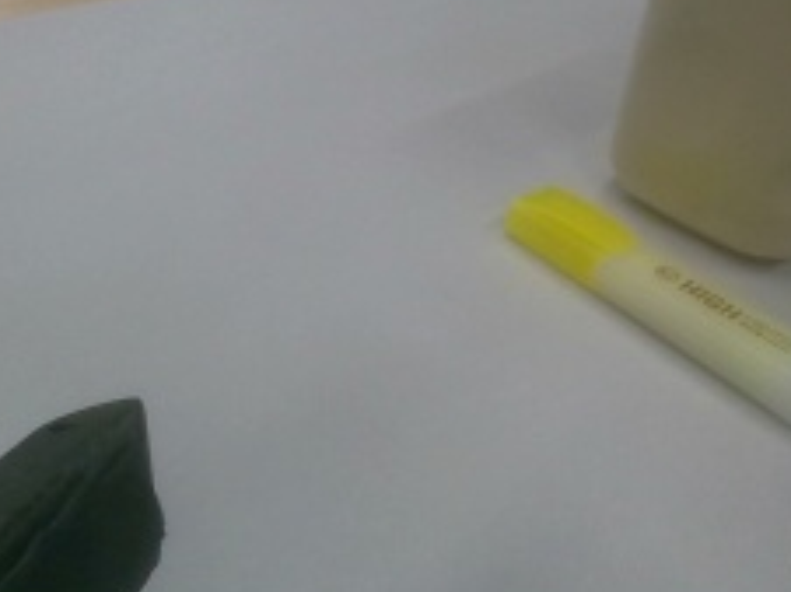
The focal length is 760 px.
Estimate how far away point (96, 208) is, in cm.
25.5
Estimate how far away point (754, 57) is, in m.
0.217
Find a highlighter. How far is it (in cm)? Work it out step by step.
Position in the image: (680, 310)
Edges: (655, 335), (695, 273)
Size in pixels = √((695 - 655)² + (335 - 273)²) = 74 px
Actual size ≈ 2.3 cm
Depth = focal length · actual size / size in pixels = 760 · 2.3 / 74 = 23.6 cm
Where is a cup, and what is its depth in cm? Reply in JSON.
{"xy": [785, 99], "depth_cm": 21.7}
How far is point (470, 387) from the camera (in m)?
0.210
